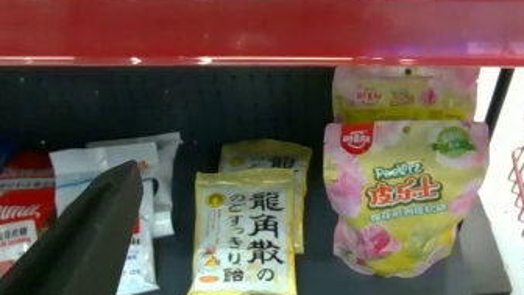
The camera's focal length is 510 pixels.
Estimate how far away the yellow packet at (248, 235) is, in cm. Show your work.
Real size: about 11.8 cm
Opposite edges: (195, 237), (290, 234)
Size in the image = sqrt((290 - 195)^2 + (237 - 234)^2) = 95 px
Distance = focal length * real size / size in the image = 510 * 11.8 / 95 = 63.3 cm
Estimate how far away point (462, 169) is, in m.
0.525
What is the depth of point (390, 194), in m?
0.541
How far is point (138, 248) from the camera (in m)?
0.626
